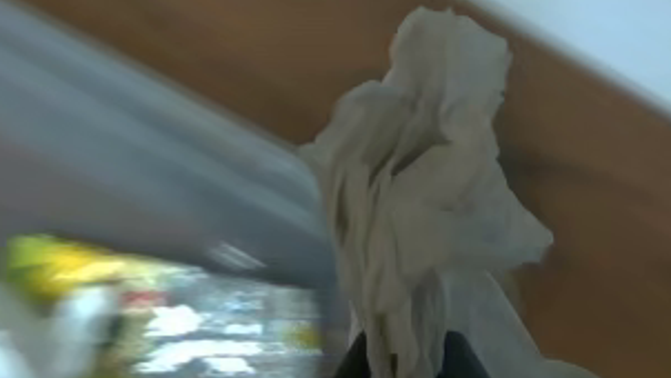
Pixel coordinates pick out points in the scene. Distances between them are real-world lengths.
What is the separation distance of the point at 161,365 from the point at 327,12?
0.714 feet

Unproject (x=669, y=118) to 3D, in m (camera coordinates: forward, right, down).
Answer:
(0.422, 0.205, -0.042)

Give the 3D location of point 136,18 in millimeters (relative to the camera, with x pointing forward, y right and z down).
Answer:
(386, -104, -91)

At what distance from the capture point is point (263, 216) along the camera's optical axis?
29.1 cm

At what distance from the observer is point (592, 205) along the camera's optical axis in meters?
0.386

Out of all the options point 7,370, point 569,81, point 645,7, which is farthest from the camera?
point 569,81

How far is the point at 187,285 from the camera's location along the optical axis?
0.948 ft

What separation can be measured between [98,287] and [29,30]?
3.90 inches

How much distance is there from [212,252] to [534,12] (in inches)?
9.58

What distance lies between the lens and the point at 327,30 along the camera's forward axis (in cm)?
40.4

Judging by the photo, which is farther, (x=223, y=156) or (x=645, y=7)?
(x=645, y=7)

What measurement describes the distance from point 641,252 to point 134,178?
26.0 centimetres

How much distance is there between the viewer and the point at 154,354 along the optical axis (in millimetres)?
282

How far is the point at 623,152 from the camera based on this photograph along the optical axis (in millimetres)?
405

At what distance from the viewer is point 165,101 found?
25.9cm

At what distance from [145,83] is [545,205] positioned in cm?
22.3

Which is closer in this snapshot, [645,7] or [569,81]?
[645,7]

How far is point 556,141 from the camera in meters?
0.401

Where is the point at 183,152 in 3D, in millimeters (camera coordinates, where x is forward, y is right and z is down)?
(280, -57, -15)

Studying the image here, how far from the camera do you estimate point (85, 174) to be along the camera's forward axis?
0.323 m

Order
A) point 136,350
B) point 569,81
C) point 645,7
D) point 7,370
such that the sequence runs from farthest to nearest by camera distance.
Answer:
point 569,81 → point 645,7 → point 136,350 → point 7,370

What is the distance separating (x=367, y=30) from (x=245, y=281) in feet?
0.595

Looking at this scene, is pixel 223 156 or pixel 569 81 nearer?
pixel 223 156
